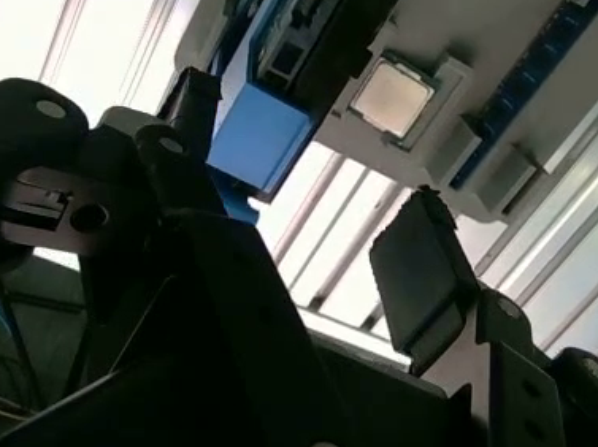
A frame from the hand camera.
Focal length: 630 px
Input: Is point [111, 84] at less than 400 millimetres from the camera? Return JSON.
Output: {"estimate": true}
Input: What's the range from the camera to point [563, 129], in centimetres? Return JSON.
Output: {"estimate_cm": 34.8}
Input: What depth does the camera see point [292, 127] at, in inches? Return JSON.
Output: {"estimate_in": 6.7}
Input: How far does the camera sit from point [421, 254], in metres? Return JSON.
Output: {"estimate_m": 0.140}
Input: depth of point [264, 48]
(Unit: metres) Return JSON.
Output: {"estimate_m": 0.173}
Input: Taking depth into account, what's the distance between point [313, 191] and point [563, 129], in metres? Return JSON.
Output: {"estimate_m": 0.141}
